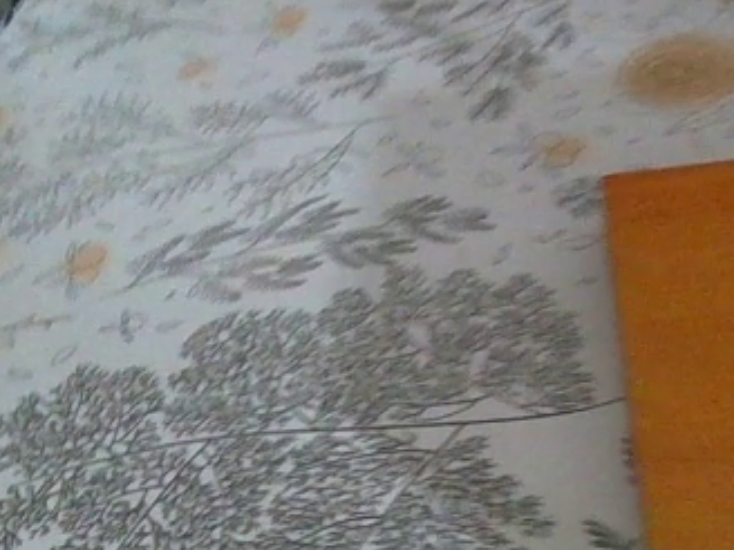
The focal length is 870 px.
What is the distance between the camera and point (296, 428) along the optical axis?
8.34 inches

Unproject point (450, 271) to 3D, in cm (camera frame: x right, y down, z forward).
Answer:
(2.3, -0.1, 23.4)

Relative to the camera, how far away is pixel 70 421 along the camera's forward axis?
233mm

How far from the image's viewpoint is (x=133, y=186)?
11.75 inches

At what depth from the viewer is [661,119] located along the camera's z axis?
0.837 ft

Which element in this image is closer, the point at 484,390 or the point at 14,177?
the point at 484,390

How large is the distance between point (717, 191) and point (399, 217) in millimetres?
90

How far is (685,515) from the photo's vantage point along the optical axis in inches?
5.98

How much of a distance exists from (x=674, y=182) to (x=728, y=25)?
102 mm

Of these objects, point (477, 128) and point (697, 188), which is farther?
point (477, 128)

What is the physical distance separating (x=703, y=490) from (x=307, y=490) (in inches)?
3.47

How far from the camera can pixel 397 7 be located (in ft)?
1.106

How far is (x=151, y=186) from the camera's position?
296 millimetres

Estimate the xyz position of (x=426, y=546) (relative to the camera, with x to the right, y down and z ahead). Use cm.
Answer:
(1.3, 5.7, 18.1)

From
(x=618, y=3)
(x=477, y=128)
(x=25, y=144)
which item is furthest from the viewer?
(x=25, y=144)

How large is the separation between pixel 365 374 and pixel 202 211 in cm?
9.1

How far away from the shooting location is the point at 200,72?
0.338 m

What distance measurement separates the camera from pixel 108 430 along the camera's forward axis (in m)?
0.227

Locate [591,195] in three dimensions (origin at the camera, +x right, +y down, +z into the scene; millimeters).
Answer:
(63, -22, 240)

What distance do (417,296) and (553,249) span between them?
39mm

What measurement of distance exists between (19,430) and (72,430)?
16 mm

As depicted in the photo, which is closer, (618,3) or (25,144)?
(618,3)

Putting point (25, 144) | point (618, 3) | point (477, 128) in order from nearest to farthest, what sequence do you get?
1. point (477, 128)
2. point (618, 3)
3. point (25, 144)
